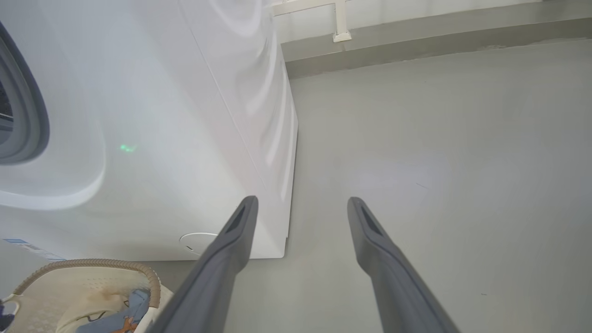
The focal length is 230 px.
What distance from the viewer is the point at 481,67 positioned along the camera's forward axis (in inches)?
27.09

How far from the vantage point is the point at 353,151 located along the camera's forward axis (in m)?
0.562

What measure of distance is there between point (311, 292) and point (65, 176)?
380mm

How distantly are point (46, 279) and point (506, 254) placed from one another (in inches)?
28.71

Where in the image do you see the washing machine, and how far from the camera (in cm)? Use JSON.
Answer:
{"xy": [175, 138], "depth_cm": 19.5}

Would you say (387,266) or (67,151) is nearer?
(387,266)

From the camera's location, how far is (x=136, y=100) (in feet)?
0.554

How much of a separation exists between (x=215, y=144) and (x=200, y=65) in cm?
6.7

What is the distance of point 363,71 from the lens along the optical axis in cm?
81.0

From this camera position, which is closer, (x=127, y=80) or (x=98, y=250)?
(x=127, y=80)

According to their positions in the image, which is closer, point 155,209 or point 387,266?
point 387,266

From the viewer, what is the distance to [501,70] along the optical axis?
664mm

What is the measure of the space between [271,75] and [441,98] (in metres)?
0.511

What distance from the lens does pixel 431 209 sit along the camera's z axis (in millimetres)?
416

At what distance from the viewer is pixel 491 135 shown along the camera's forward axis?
0.505 metres

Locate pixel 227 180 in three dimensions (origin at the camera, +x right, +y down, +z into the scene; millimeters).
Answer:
(-68, 13, 234)

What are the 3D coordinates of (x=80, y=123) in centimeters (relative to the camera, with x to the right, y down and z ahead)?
(-20.5, -4.3, 21.1)

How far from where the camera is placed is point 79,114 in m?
0.203
